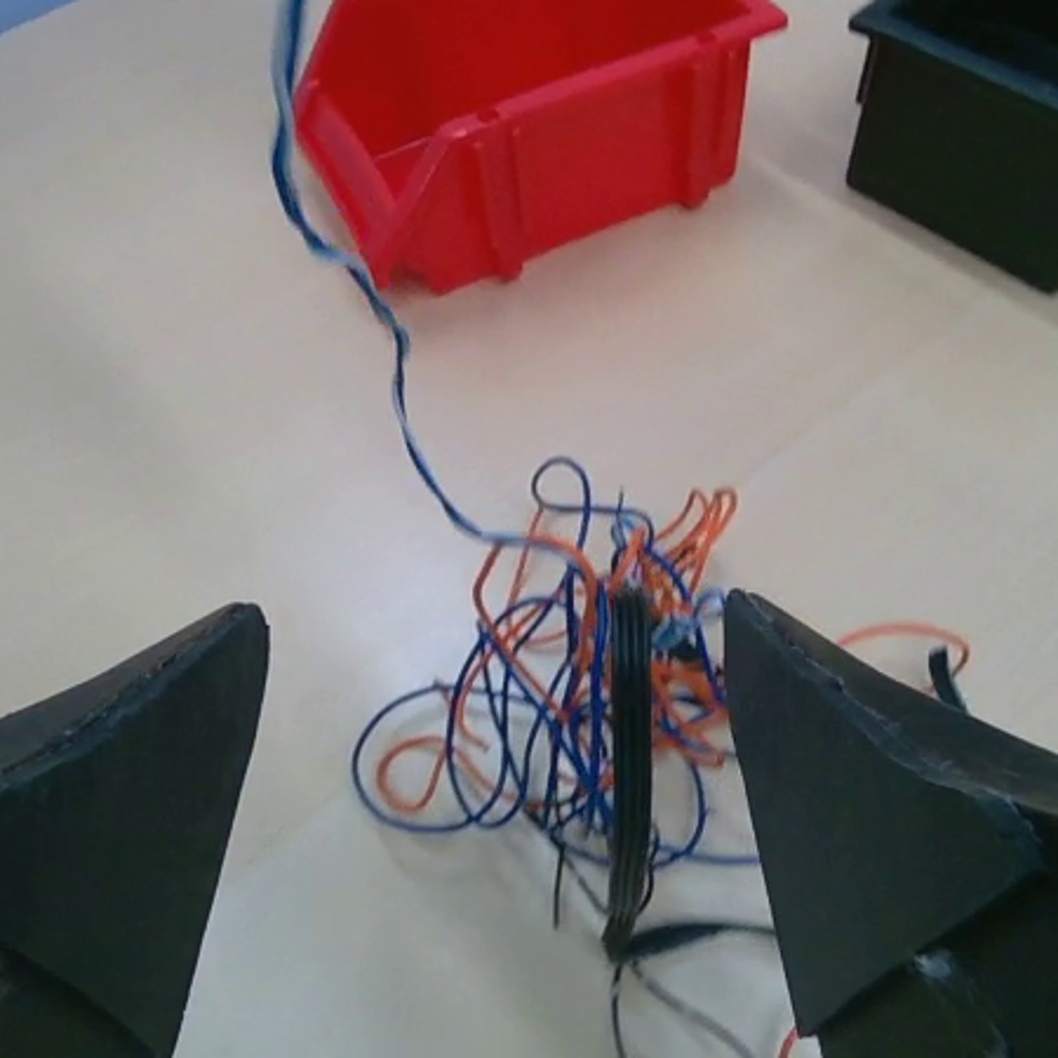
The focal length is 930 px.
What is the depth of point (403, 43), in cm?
40.1
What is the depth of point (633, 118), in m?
0.351
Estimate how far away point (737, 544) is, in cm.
31.3
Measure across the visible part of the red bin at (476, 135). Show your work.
True size ≈ 19.4 cm
Edges: (314, 167), (787, 17)
Size in pixels = √((787 - 314)² + (167 - 17)²) = 496 px
